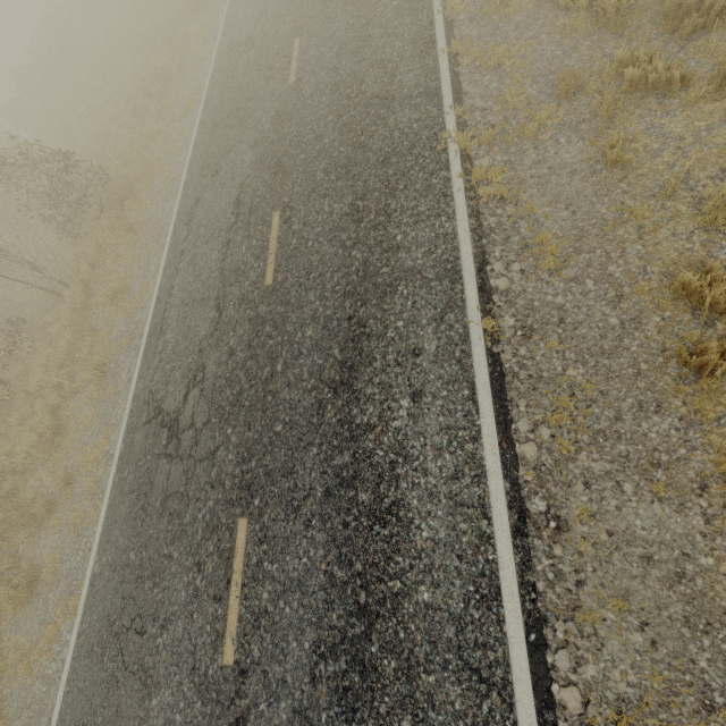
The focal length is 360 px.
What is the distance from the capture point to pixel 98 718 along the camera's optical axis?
5438 millimetres

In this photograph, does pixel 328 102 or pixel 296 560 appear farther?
pixel 328 102

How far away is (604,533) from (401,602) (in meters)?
2.33

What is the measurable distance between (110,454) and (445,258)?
7781mm

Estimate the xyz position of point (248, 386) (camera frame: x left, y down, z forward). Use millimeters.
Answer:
(1963, 400, 6250)

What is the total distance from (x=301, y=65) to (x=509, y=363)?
930cm

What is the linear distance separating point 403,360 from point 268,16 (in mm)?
12330

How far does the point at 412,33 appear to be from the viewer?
769 centimetres

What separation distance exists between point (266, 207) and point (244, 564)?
22.1 ft

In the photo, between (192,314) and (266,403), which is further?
(192,314)

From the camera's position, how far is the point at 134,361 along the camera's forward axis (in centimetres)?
841

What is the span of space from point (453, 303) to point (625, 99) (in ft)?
12.9

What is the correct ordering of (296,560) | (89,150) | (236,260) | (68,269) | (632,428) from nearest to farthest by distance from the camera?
(632,428), (296,560), (236,260), (68,269), (89,150)

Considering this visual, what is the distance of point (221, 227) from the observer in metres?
8.27

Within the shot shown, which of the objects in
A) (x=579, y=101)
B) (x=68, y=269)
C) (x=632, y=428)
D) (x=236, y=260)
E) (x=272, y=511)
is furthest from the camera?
(x=68, y=269)

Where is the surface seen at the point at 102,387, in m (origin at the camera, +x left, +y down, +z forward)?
(6.25, 0.59, 8.71)

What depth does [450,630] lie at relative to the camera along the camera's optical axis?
3.91 metres

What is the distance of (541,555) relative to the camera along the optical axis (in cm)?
393

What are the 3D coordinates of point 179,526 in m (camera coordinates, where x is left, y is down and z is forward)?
(2.98, 2.67, 5.91)

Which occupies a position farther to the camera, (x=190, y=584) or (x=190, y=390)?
(x=190, y=390)

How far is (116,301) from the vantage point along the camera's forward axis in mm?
9523

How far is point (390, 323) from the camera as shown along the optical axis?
18.0ft

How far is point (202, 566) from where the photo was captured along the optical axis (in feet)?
17.9
